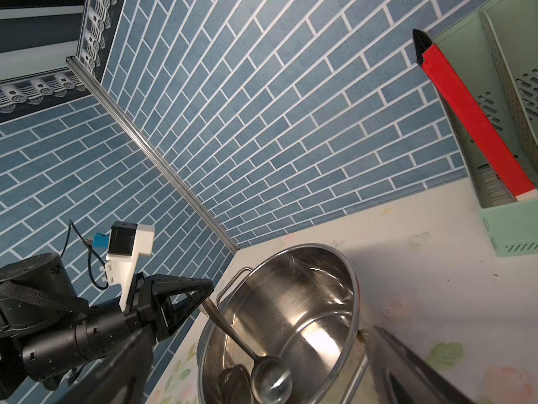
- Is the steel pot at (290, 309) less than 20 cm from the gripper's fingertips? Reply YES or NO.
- NO
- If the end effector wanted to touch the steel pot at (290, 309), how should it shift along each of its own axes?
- 7.5 cm to the right, 28.6 cm down, 26.6 cm forward
